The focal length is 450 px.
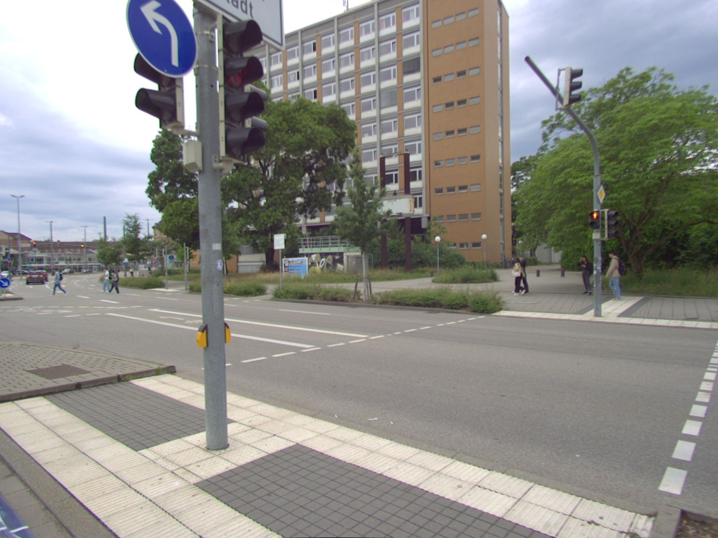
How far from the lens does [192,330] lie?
1255cm

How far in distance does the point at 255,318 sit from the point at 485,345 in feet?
28.3

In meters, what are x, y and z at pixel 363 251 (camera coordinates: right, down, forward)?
(0.18, -0.74, 19.88)

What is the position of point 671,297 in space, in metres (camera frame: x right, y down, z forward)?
(11.81, 1.07, 17.56)

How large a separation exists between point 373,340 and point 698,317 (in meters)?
9.76

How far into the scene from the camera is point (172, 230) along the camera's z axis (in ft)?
134

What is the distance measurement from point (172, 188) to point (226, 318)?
1326 inches

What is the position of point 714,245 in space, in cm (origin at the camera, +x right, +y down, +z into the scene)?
(1851, -116, 2427)

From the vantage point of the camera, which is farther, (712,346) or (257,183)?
(257,183)

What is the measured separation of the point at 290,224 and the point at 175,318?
26913 mm

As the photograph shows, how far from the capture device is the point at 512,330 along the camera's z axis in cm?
1200

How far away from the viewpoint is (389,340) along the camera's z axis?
10292mm

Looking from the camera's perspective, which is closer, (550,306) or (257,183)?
(550,306)

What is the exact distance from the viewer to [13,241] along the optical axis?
228 ft

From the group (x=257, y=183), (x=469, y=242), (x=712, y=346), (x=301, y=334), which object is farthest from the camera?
(x=469, y=242)

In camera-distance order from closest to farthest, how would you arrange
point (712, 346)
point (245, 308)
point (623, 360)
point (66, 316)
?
point (623, 360) → point (712, 346) → point (66, 316) → point (245, 308)

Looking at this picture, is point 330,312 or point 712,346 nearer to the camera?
point 712,346

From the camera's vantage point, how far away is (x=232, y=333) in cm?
1187

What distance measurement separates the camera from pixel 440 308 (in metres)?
17.1

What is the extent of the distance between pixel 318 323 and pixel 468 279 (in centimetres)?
1648

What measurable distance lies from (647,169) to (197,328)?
614 inches

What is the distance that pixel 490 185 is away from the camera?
59828mm

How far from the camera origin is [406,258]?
39567 millimetres
